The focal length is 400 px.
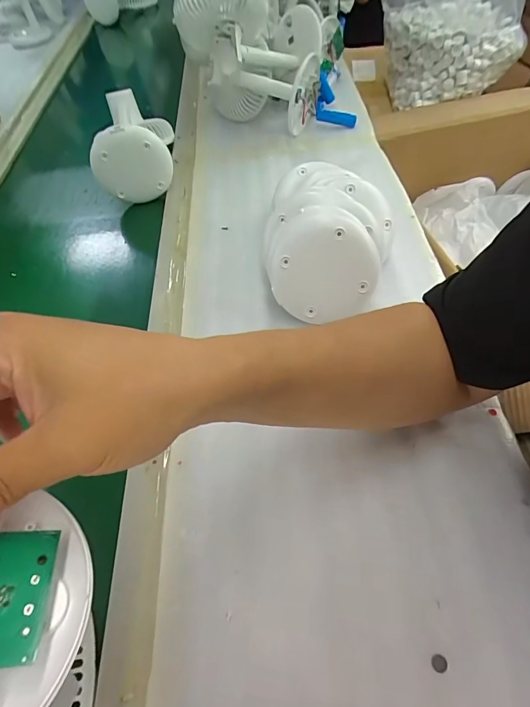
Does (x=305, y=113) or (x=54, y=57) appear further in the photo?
(x=54, y=57)

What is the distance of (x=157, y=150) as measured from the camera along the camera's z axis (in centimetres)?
55.5

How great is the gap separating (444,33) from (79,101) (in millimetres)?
1211

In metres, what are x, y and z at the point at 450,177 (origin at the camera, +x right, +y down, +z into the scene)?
(0.365, -0.345, 0.779)

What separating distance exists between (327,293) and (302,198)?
4.07 inches

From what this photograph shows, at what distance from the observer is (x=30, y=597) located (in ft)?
0.474

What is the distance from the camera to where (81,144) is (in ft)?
4.502

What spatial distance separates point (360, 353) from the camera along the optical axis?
0.255 metres

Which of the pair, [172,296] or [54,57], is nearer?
[172,296]

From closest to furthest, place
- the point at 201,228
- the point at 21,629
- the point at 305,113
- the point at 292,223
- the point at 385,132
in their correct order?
1. the point at 21,629
2. the point at 292,223
3. the point at 201,228
4. the point at 305,113
5. the point at 385,132

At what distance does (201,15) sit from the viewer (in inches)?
21.90

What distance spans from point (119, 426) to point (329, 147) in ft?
1.973

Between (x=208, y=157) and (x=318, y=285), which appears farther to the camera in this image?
(x=208, y=157)

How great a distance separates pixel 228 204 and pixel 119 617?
516 mm

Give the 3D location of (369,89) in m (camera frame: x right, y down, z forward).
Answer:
(0.232, -0.587, 0.884)

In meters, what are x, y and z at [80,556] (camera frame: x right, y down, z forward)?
(-0.079, 0.086, 0.169)

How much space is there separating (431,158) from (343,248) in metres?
0.487

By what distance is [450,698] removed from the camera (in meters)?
0.248

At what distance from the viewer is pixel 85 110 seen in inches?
55.38

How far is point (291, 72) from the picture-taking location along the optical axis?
1.976ft

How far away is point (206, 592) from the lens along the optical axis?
28.4cm

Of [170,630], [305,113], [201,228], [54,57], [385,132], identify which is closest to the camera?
[170,630]

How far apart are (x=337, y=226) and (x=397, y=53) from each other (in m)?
0.651
